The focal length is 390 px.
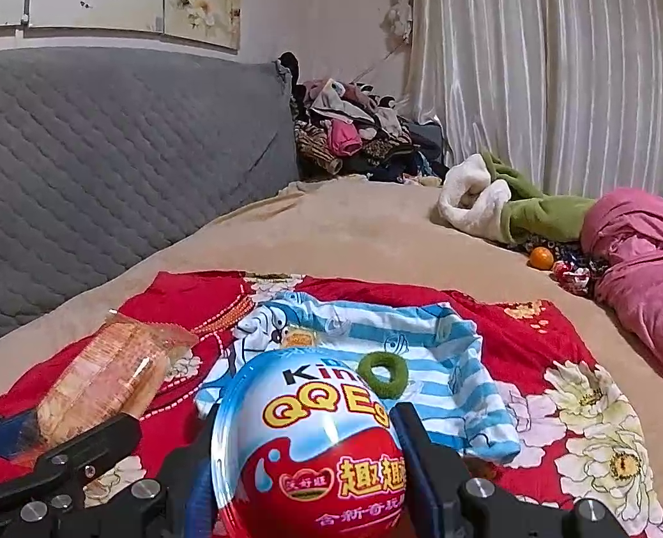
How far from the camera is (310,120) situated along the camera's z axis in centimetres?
196.5

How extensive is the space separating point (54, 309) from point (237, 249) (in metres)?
0.457

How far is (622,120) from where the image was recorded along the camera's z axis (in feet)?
6.745

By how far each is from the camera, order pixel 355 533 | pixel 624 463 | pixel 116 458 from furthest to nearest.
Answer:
1. pixel 624 463
2. pixel 116 458
3. pixel 355 533

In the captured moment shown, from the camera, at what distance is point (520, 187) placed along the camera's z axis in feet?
3.685

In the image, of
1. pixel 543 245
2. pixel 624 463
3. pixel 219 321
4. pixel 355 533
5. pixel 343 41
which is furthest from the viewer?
pixel 343 41

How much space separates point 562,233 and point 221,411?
0.997 meters

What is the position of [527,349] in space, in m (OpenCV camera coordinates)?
(0.283, 0.108, 0.505)

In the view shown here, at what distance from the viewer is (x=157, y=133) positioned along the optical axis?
99.3cm

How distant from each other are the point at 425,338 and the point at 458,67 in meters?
2.389

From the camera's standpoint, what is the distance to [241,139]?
4.622ft

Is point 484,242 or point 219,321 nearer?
point 219,321

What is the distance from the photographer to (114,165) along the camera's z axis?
0.845m

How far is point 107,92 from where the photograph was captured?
81.2 centimetres

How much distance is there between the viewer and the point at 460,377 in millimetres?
453

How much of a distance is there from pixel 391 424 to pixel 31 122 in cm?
89.7

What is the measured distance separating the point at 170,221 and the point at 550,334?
97.4 cm

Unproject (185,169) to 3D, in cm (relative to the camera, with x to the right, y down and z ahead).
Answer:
(-43.8, -31.1, 111.3)

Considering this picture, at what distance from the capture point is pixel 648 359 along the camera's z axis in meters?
0.514

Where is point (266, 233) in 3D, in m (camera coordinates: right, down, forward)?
(-0.172, -0.095, 1.039)

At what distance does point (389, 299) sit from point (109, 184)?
712mm

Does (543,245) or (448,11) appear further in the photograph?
(448,11)

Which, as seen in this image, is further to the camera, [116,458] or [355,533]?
[116,458]
